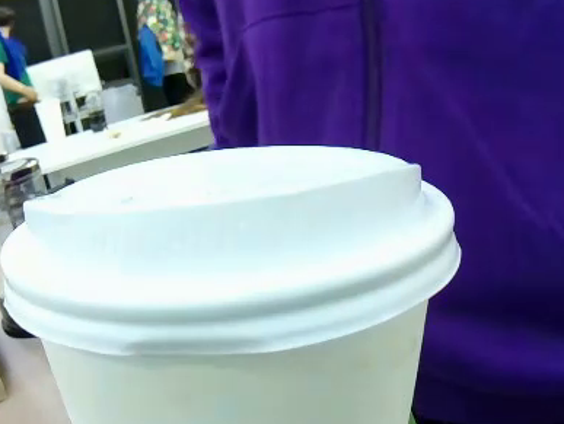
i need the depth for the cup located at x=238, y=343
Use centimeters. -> Approximately 6.3 centimeters.
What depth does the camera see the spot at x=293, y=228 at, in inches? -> I'd estimate 2.6 inches.
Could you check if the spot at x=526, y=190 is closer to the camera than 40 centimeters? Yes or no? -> Yes
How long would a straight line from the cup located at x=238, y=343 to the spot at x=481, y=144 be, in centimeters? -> Somewhere around 19.0 centimeters.
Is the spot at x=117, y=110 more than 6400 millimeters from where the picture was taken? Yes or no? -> No
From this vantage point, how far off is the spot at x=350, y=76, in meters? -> I'd estimate 0.247 meters.
